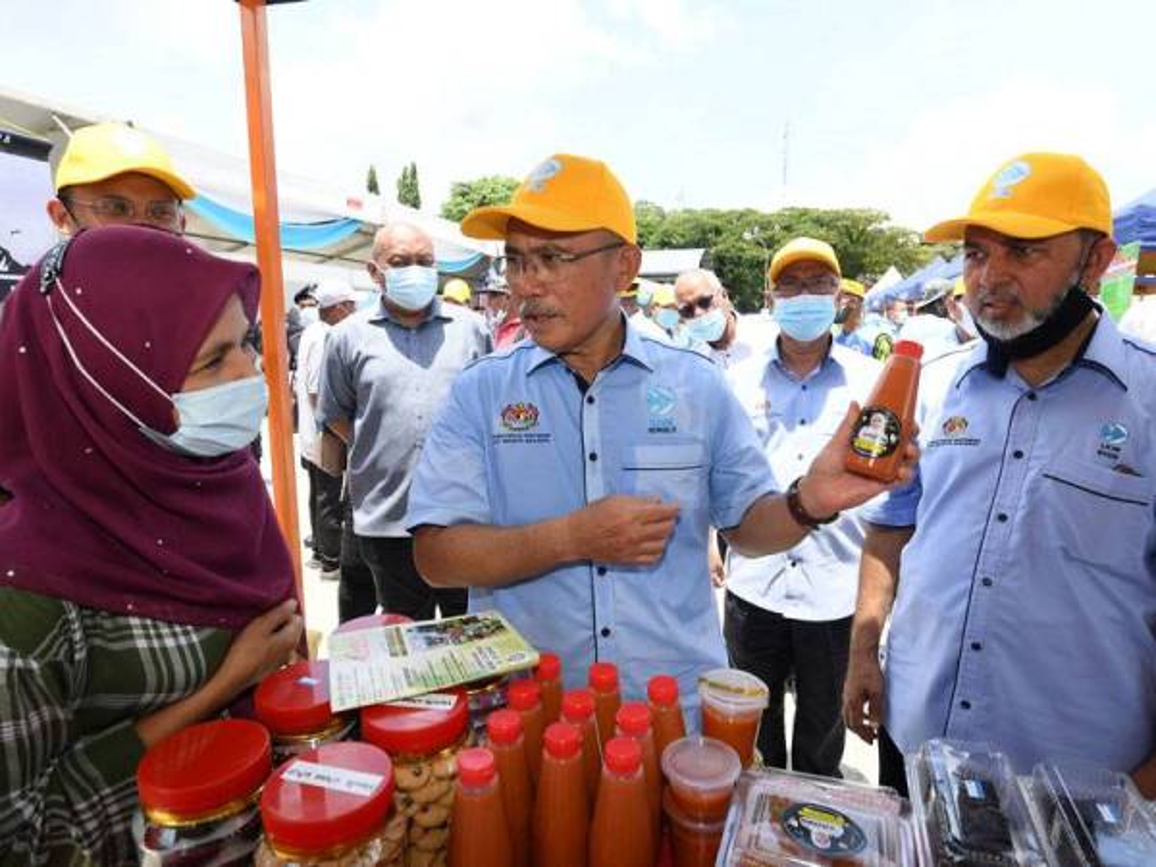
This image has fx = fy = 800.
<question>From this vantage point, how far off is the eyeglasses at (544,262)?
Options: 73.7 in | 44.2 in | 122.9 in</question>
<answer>44.2 in</answer>
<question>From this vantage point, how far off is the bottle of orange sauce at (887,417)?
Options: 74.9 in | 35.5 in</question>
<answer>35.5 in</answer>
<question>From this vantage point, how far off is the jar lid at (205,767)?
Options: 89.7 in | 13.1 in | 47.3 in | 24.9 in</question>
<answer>24.9 in</answer>
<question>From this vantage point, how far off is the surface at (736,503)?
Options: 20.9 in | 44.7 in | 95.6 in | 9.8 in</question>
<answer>44.7 in</answer>
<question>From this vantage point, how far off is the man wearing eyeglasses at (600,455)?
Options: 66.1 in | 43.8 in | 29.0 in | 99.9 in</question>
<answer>43.8 in</answer>
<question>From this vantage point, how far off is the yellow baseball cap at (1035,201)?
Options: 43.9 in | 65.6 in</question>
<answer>43.9 in</answer>
